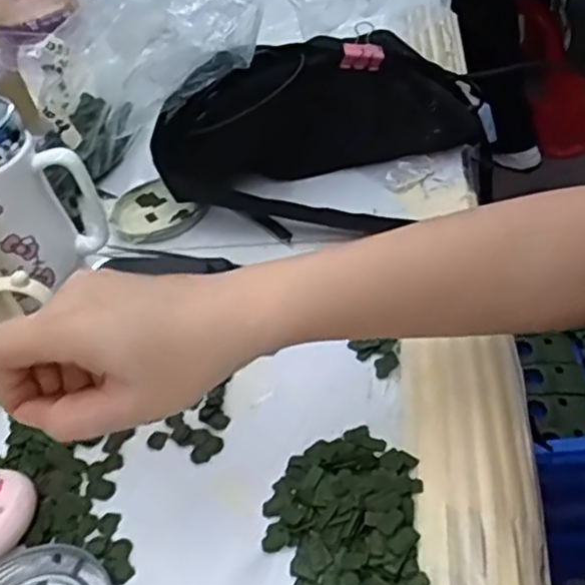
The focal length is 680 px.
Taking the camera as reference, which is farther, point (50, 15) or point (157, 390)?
point (50, 15)

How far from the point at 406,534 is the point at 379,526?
0.01 m

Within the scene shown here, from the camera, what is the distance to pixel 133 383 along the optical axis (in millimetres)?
306

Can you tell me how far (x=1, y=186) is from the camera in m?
0.45

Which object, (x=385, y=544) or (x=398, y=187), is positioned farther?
(x=398, y=187)

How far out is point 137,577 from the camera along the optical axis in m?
0.35

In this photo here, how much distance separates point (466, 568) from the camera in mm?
320

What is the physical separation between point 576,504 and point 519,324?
0.52m

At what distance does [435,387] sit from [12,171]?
0.985 ft

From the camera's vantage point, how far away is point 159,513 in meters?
0.38

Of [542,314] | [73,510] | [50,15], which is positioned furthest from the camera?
[50,15]

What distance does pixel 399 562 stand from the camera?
1.054 feet

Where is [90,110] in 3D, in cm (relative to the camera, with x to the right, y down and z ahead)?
(-19.9, -18.1, 67.9)

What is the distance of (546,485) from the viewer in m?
0.76

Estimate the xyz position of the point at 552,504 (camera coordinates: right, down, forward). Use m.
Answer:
(0.296, 0.240, 0.779)

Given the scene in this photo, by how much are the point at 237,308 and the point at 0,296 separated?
0.19 m

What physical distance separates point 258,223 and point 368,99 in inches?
5.19

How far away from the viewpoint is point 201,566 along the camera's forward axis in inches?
13.88

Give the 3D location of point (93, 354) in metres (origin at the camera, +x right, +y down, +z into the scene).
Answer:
(-0.084, 0.025, 0.305)

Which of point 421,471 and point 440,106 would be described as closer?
point 421,471

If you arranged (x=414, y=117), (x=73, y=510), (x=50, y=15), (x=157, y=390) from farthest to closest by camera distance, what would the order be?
(x=50, y=15) > (x=414, y=117) > (x=73, y=510) > (x=157, y=390)

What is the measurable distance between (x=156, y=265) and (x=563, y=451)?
1.564 ft

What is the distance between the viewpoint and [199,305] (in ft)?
1.02
